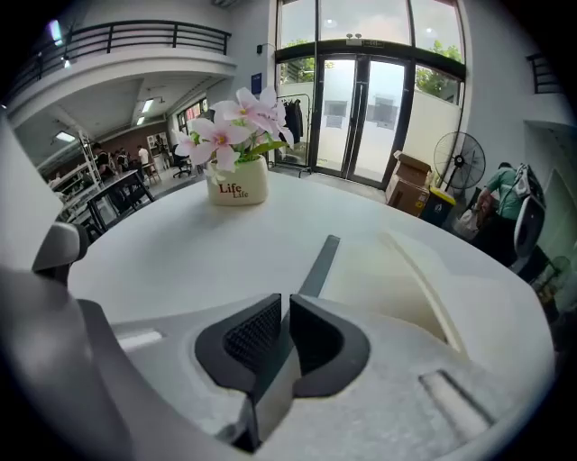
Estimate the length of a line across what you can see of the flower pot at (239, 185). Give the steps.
Actual span ≈ 11.1 cm
Edges: (207, 185), (268, 179)
Span in pixels = √((268 - 207)² + (185 - 179)²) = 61 px
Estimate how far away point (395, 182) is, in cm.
156.2
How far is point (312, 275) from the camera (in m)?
0.143
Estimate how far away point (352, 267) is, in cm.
15.2
